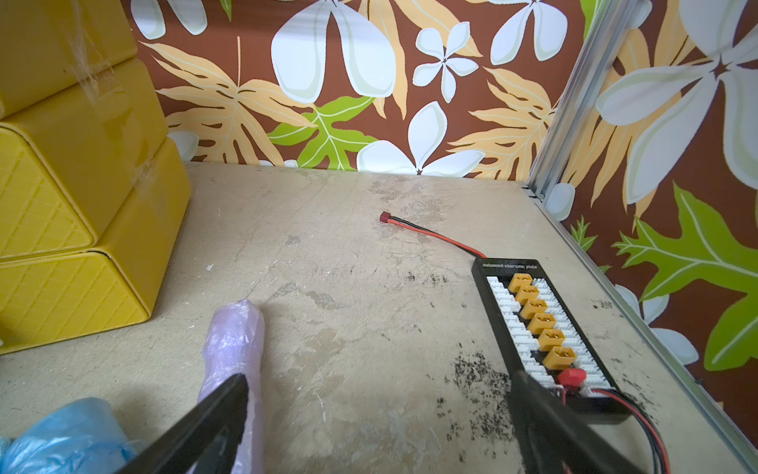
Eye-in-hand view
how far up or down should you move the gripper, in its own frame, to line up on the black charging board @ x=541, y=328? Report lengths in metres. down 0.072 metres
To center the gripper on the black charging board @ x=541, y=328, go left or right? right
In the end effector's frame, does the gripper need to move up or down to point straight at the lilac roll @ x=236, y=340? down
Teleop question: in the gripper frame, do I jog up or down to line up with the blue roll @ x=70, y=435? down
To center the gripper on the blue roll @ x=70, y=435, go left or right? left
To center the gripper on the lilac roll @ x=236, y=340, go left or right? left
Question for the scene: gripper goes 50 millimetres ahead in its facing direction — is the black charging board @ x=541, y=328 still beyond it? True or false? true
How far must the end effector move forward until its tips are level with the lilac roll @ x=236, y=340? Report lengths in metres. 0.069 metres
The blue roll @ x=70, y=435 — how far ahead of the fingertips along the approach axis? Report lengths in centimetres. 1.7 centimetres
